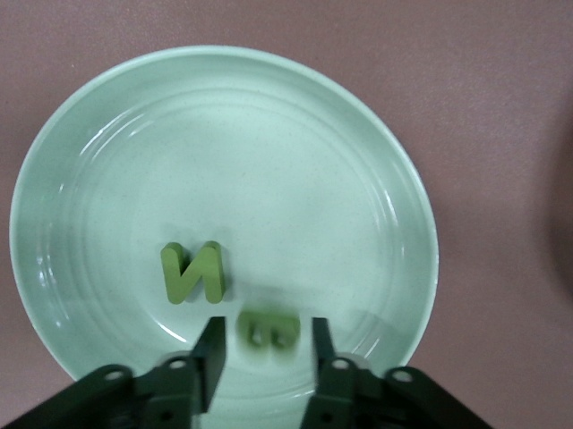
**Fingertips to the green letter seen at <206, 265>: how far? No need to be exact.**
About 5 cm

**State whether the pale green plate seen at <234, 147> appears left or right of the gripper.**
Left

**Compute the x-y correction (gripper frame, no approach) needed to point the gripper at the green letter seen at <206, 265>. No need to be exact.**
3 cm left, 4 cm up

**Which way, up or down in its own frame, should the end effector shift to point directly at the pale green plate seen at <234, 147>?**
Up

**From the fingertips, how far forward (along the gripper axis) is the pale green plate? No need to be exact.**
About 1 cm

